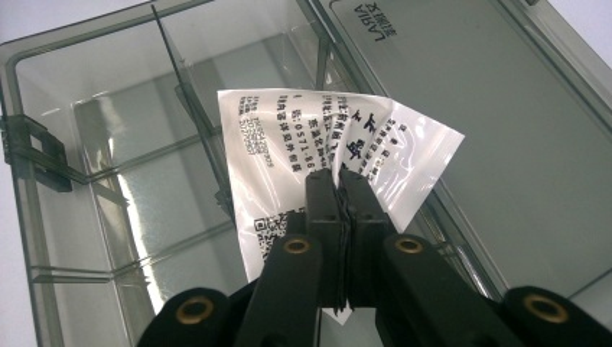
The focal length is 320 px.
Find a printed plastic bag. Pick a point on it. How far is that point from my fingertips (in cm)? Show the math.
Where the fingertips would meet: at (330, 191), depth ≈ 11.2 cm
Printed plastic bag: at (296, 132), depth ≈ 9.2 cm
Ahead = object depth − fingertip depth = 9.2 − 11.2 = -2.0 cm
Right of the fingertips ≈ -1.1 cm
Down from the fingertips ≈ -1.9 cm
Straight-line distance = √(ahead² + right² + down²) = √((-2.0)² + (-1.1)² + (-1.9)²) = 3.0 cm
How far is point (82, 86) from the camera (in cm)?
16.9
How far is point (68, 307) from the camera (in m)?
0.133
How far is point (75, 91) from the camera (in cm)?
16.8
